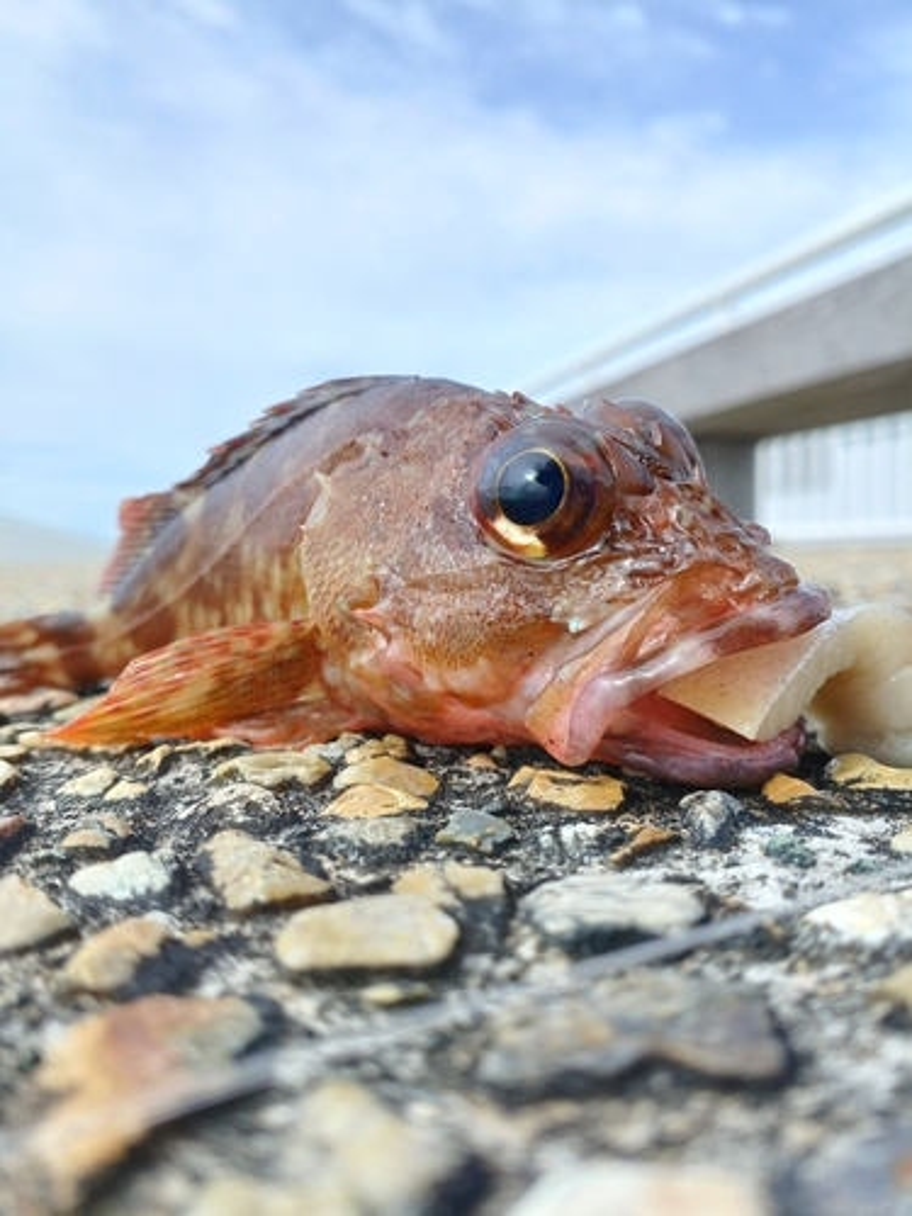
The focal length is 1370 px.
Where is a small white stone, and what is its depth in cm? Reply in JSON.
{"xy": [122, 879], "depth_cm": 15.0}
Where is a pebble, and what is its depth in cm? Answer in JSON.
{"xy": [631, 1034], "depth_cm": 11.6}
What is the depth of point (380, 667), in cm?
18.6
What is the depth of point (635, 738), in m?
0.170
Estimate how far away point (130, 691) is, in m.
0.201
